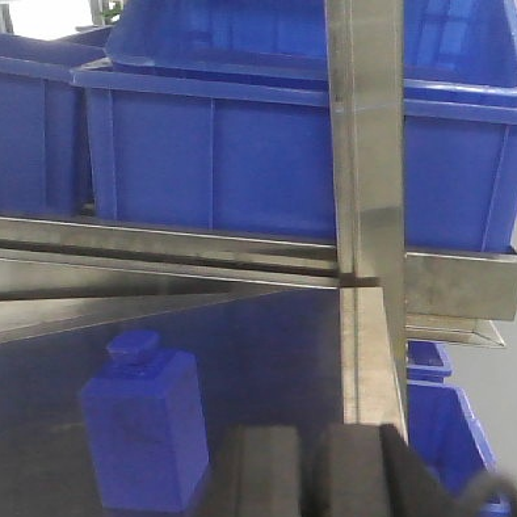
### what length is the blue bevelled plastic block located at (x=142, y=403)
A rough figure will do.
4 in.

### Estimate the camera's range to the blue bevelled plastic block located at (x=142, y=403). A rough figure will do.
12 in.

### Quick check: the blue bevelled plastic block located at (x=142, y=403) wider than 3.3 in? True or false?
False.

